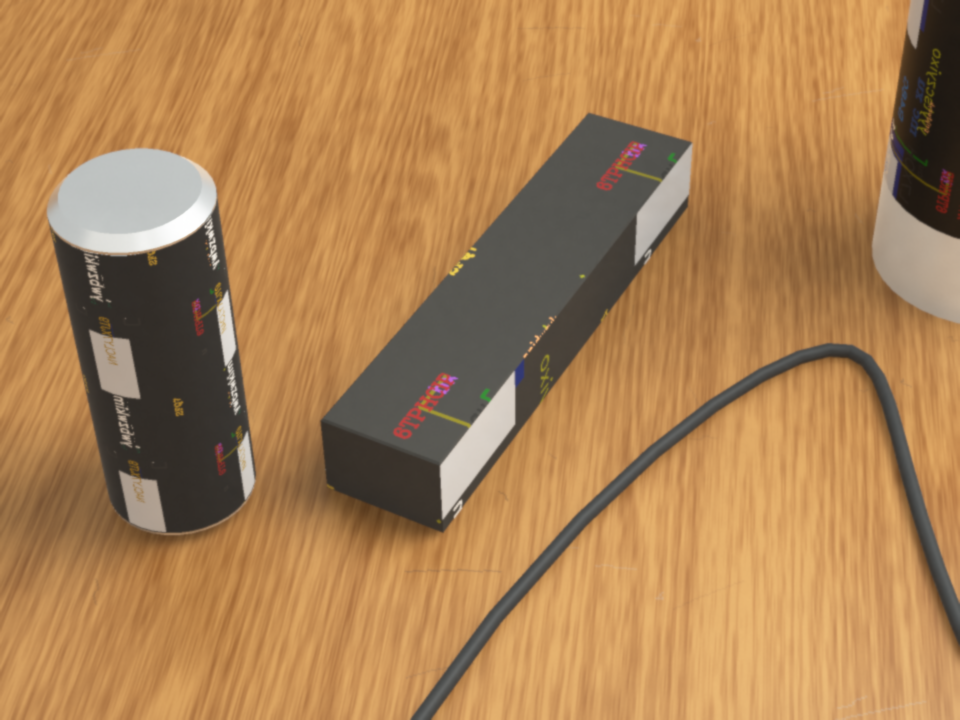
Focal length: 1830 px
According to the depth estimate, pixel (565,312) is 27.0 inches from the camera.
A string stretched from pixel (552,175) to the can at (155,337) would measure 8.7 inches.
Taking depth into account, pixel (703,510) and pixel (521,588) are 3.0 inches apart.
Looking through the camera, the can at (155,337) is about 22.8 inches away.
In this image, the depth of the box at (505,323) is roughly 26.6 inches.
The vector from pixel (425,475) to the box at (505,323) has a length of 3.0 inches.
